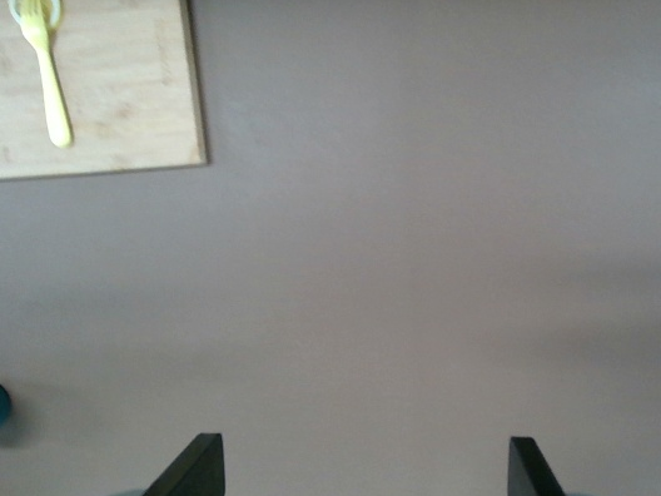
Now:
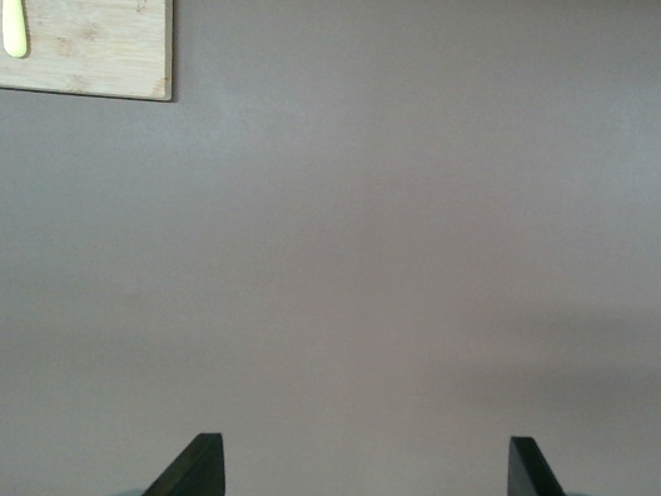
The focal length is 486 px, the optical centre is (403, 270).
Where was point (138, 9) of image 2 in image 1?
[164, 81]
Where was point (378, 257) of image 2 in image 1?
[430, 290]
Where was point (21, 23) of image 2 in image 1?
[64, 115]
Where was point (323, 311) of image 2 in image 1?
[381, 350]
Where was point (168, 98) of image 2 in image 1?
[203, 162]
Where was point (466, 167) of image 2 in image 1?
[509, 186]
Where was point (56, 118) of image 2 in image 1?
[105, 197]
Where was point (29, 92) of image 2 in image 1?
[78, 176]
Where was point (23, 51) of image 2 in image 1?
[67, 140]
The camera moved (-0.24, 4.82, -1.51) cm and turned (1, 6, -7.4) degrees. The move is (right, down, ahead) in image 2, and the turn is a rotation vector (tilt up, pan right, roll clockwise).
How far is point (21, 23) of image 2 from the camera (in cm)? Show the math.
In image 1: (64, 115)
Lens distortion: small
Without the rotation = (64, 115) rotated by (-1, -6, 7.4) degrees = (10, 63)
Disparity in y = 63 - 23 = 40 px
Pixels from centre = 63 - 270 = -207 px
Depth = (focal length × move down - pixels from centre × move ahead) / disparity = (486 × 4.82 - (-207) × (-1.51)) / 40 = (2342.52 - 312.57) / 40 = 2029.95 / 40 = 50.7 cm
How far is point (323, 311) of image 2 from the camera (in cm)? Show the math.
In image 1: (381, 350)
Lens distortion: small
Without the rotation = (381, 350) rotated by (-1, -6, 7.4) degrees = (319, 353)
Disparity in y = 353 - 311 = 42 px
Pixels from centre = 353 - 270 = 83 px
Depth = (focal length × move down - pixels from centre × move ahead) / disparity = (486 × 4.82 - 83 × (-1.51)) / 42 = (2342.52 - (-125.33)) / 42 = 2467.85 / 42 = 58.8 cm
